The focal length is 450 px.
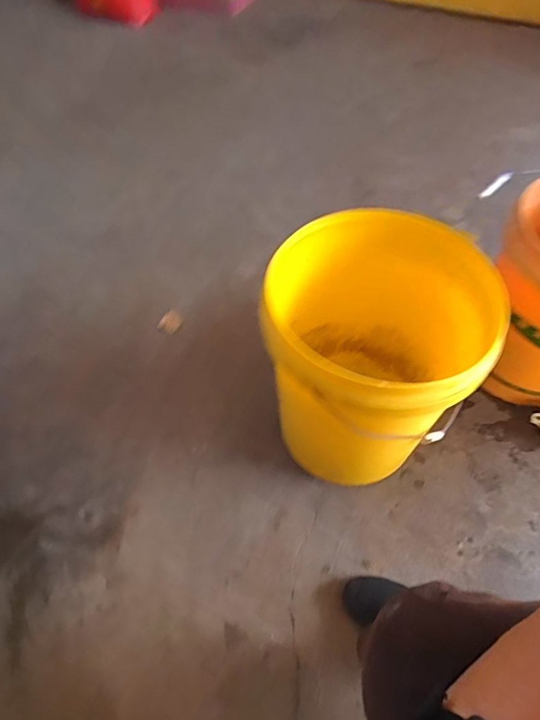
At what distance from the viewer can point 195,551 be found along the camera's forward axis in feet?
2.43

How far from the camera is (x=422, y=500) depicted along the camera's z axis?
2.568 ft

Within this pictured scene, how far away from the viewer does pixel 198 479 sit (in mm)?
805

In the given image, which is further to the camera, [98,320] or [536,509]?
[98,320]

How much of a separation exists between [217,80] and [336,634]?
182.8 centimetres

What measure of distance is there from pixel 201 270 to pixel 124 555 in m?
0.71

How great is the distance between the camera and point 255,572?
72.3 cm

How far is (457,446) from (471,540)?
0.18 meters

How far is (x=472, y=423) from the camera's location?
87.4cm

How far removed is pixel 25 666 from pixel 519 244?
0.96 meters

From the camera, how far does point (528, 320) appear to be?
74.8 centimetres

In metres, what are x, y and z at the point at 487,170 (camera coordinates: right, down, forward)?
(0.724, -0.621, 1.537)

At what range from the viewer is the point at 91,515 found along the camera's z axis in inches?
30.82

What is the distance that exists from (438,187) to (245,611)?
3.848ft

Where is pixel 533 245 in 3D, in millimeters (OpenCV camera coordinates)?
(392, -167, 674)

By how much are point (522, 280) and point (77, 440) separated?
81.9 centimetres

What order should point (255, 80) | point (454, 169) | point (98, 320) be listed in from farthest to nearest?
point (255, 80) → point (454, 169) → point (98, 320)

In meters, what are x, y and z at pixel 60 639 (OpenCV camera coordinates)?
(-0.322, 0.431, 0.670)

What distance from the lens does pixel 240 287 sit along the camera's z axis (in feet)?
3.97

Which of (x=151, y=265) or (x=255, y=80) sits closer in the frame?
(x=151, y=265)

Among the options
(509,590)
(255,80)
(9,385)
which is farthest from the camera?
(255,80)

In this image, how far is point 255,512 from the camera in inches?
30.58

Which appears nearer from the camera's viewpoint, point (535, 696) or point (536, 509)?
point (535, 696)
